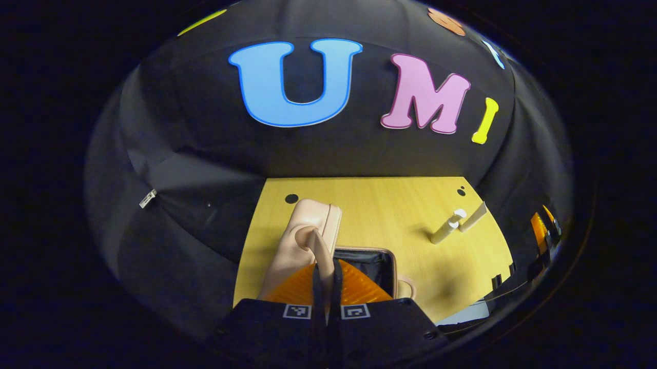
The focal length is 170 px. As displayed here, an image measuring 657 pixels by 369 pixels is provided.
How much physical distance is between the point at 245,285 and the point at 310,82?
2.176 feet

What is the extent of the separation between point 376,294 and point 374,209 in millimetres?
544

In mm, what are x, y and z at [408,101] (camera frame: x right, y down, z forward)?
(231, -299, 400)

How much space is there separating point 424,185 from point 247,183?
2.669ft

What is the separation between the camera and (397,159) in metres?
0.600

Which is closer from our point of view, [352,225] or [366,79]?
[366,79]

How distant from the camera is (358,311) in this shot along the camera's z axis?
0.062 m

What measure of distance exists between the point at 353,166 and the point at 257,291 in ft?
1.928

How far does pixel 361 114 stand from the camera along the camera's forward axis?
1.445ft

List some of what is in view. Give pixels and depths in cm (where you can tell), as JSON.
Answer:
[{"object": "pump bottle", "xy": [445, 228], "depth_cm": 42.9}, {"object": "white tube", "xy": [473, 217]}, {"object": "pale pink suitcase", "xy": [308, 230]}]

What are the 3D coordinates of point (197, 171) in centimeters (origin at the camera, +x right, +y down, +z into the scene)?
(-54.8, -7.4, 50.7)

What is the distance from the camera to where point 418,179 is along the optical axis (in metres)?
0.747

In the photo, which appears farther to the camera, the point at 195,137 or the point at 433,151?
the point at 433,151

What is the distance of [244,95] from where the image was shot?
0.335 m

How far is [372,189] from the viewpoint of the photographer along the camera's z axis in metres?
0.687

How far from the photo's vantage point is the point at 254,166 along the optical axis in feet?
1.886

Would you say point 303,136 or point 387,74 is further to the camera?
point 303,136

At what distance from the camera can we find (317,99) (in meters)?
0.379
